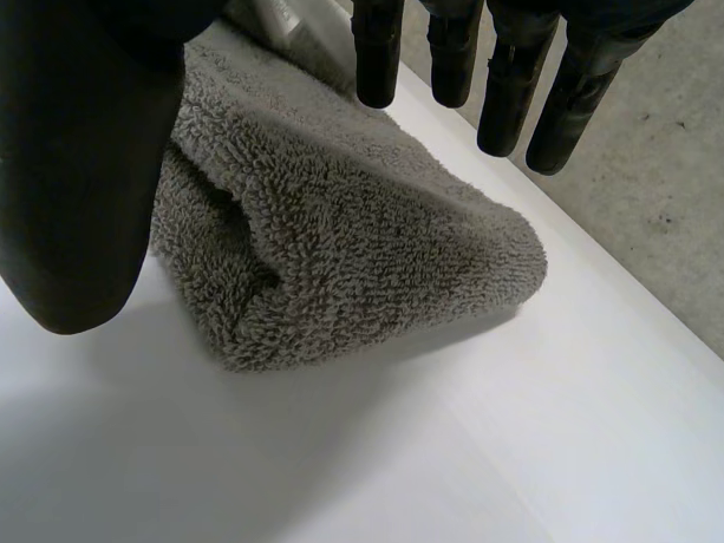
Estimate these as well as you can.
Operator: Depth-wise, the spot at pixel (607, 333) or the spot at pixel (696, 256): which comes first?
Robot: The spot at pixel (607, 333)
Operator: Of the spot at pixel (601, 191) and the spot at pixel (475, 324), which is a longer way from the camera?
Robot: The spot at pixel (601, 191)
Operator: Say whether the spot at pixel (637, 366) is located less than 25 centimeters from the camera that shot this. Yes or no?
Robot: No
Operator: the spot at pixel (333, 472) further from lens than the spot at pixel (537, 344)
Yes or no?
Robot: No
